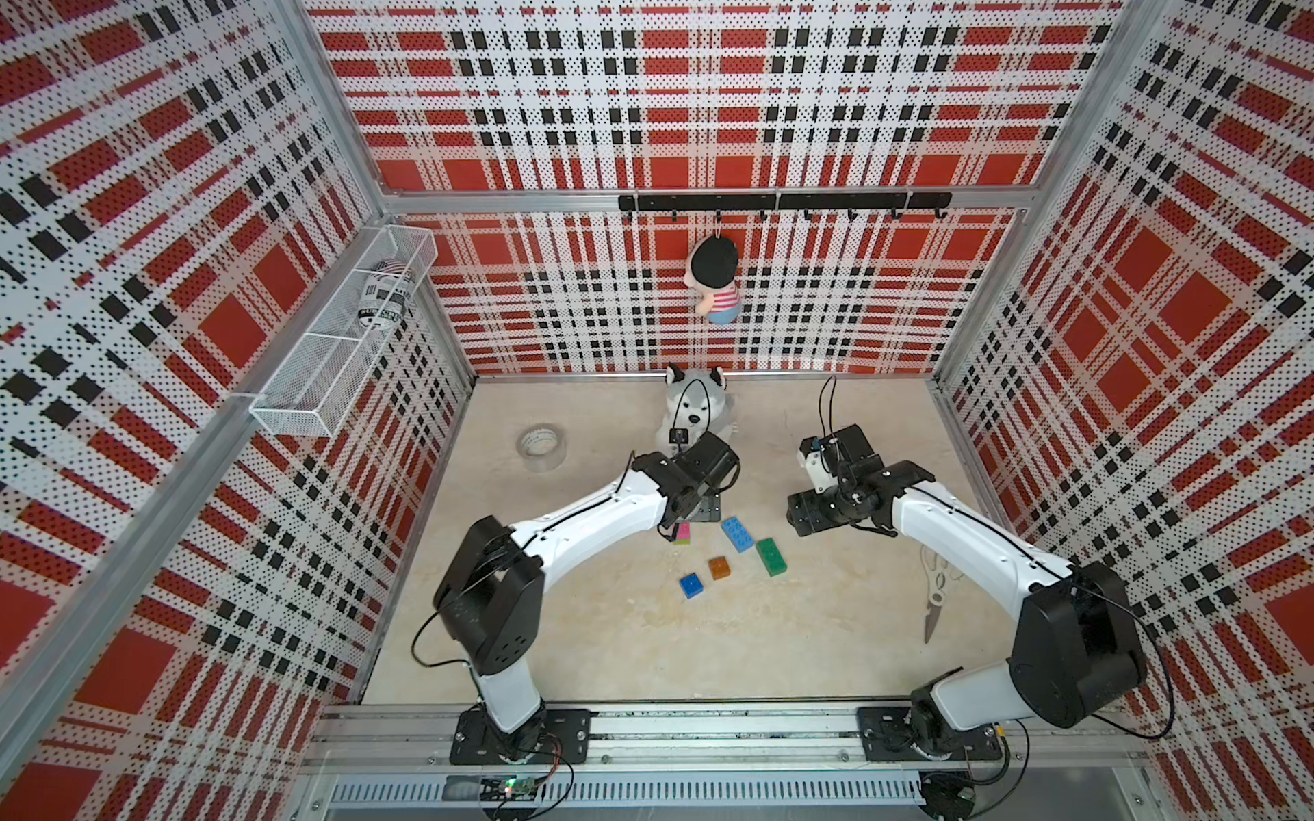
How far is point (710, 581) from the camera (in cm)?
90.8
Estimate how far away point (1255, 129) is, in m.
0.588
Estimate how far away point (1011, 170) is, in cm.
89.6
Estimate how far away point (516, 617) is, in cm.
45.2
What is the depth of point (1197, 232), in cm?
65.2
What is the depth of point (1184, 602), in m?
0.677
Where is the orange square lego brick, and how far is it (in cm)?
(718, 568), 91.1 cm
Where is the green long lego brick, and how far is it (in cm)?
(768, 550), 93.6 cm
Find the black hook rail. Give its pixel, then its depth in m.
(717, 202), 0.899 m
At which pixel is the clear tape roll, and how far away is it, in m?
(543, 449), 1.093 m
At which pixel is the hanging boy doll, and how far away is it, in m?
(712, 269), 0.949 m
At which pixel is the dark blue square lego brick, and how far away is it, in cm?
(692, 585), 89.1 cm
